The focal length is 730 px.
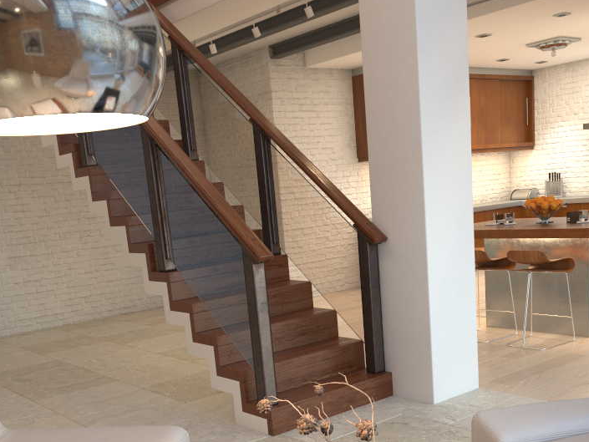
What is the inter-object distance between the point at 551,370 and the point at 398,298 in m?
1.31

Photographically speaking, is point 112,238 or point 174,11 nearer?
point 112,238

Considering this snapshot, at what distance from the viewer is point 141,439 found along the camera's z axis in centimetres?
265

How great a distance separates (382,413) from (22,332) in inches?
225

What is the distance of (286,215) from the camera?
530 cm

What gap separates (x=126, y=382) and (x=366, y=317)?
2167mm

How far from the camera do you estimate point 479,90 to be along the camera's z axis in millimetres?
10851

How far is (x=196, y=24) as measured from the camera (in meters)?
6.84

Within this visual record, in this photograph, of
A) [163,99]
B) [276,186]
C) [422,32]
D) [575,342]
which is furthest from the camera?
[163,99]

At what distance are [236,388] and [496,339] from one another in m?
2.69

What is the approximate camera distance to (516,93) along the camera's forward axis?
37.7ft

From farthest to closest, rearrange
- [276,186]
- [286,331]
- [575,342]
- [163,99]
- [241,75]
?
1. [241,75]
2. [163,99]
3. [575,342]
4. [276,186]
5. [286,331]

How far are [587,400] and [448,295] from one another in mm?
1837

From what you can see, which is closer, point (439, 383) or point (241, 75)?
point (439, 383)

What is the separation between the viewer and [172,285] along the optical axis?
4.82 metres

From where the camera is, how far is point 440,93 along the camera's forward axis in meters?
4.45

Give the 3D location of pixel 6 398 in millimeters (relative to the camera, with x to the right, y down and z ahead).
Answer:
(-2246, 1362, 5508)

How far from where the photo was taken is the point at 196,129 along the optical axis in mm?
6119

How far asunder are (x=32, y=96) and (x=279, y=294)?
4213 millimetres

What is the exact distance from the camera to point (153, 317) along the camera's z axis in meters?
8.89

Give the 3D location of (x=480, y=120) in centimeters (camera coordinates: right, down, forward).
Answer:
(266, -139, 1087)

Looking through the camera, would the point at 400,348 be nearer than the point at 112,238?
Yes

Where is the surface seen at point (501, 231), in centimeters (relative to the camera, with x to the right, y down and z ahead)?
(167, 9, 598)
